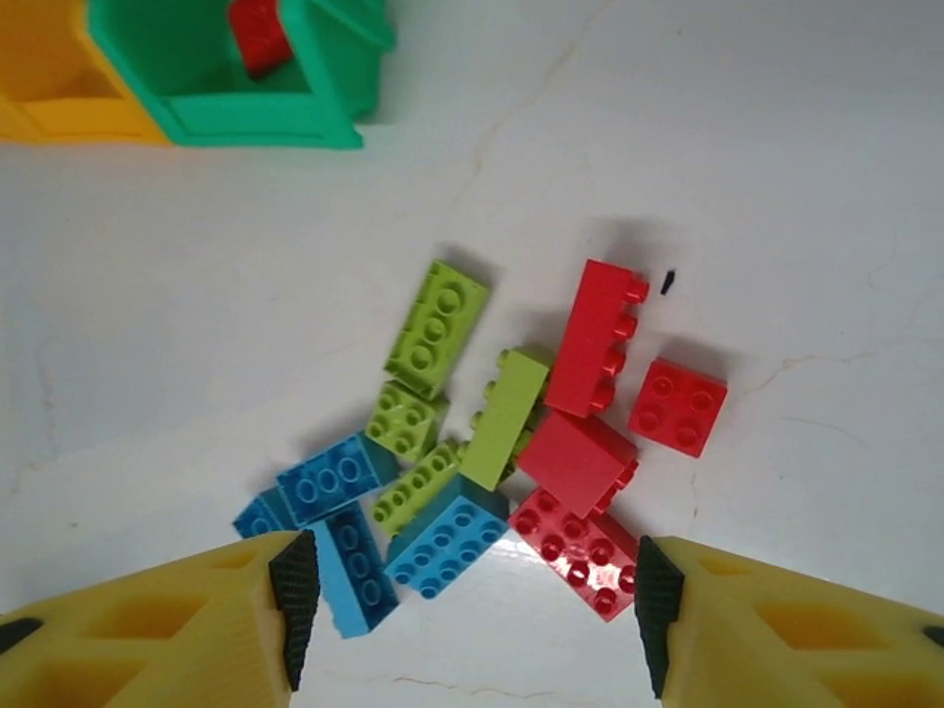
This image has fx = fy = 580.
which way should the gripper go, right or left, to line up with the blue lego near (359, 593)?
[A] left
[B] right
Answer:
A
Would the gripper's fingertips need to travel 10 centimeters or less in a straight line to reach the lime brick near (450, 301)?
[A] Yes
[B] No
Answer:
B
In this photo, which way must the blue brick near (460, 524) travel vertically to reach the lime brick near (450, 301): up or down?
[A] up
[B] down
Answer:
A
What camera-frame translation would place the blue lego near (359, 593) exactly where the blue brick near (460, 524) is (left/right, up/down, forward/back)?
[A] left: 5.4 centimeters, up: 4.6 centimeters and back: 3.2 centimeters
[B] right: 5.4 centimeters, up: 4.6 centimeters and back: 3.2 centimeters
[C] right: 5.4 centimeters, down: 4.6 centimeters and back: 3.2 centimeters
[D] left: 5.4 centimeters, down: 4.6 centimeters and back: 3.2 centimeters
Answer:
B
